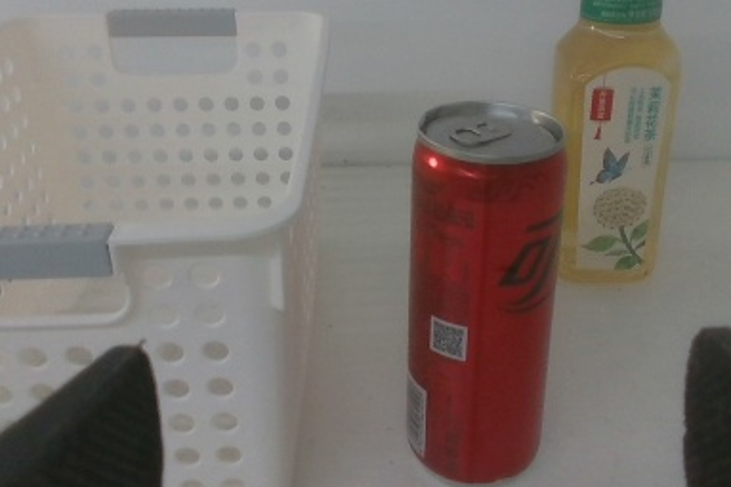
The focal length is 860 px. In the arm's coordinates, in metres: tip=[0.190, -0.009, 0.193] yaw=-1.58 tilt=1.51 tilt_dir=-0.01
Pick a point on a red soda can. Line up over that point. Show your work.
Red soda can: at (481, 293)
Where the gripper would land: below the image
Error right in the image ≈ 0.028 m
Error up in the image ≈ 0.162 m
Image right, in the arm's axes = (cos(yaw), sin(yaw)) = (cos(-1.58), sin(-1.58)) = (-0.009, -1.000)
Image up, in the arm's axes = (-sin(yaw), cos(yaw)) = (1.000, -0.009)
Move = error right · image right + error up · image up = 0.028 · (-0.009, -1.000) + 0.162 · (1.000, -0.009) = (0.162, -0.029) m
Target = tip + move = (0.190, -0.009) + (0.162, -0.029) = (0.352, -0.038) m
Distance to move = √(0.162² + (-0.029)²) = 0.165 m
Lined up already (within 0.02 m)? 0.165 ≥ 0.02, so no
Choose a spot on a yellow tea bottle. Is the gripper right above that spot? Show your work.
Yellow tea bottle: at (621, 102)
Where the gripper would land: below the image
Error right in the image ≈ 0.111 m
Error up in the image ≈ 0.309 m
Image right, in the arm's axes = (cos(yaw), sin(yaw)) = (cos(-1.58), sin(-1.58)) = (-0.009, -1.000)
Image up, in the arm's axes = (-sin(yaw), cos(yaw)) = (1.000, -0.009)
Move = error right · image right + error up · image up = 0.111 · (-0.009, -1.000) + 0.309 · (1.000, -0.009) = (0.308, -0.114) m
Target = tip + move = (0.190, -0.009) + (0.308, -0.114) = (0.498, -0.123) m
Distance to move = √(0.308² + (-0.114)²) = 0.328 m
Lined up (within 0.02 m)? 0.328 ≥ 0.02, so no
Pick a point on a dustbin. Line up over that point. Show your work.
Dustbin: at (214, 161)
Where the gripper would land: below the image
Error right in the image ≈ -0.111 m
Error up in the image ≈ 0.387 m
Image right, in the arm's axes = (cos(yaw), sin(yaw)) = (cos(-1.58), sin(-1.58)) = (-0.009, -1.000)
Image up, in the arm's axes = (-sin(yaw), cos(yaw)) = (1.000, -0.009)
Move = error right · image right + error up · image up = -0.111 · (-0.009, -1.000) + 0.387 · (1.000, -0.009) = (0.388, 0.108) m
Target = tip + move = (0.190, -0.009) + (0.388, 0.108) = (0.578, 0.099) m
Distance to move = √(0.388² + 0.108²) = 0.403 m
Lined up already (within 0.02 m)? 0.403 ≥ 0.02, so no
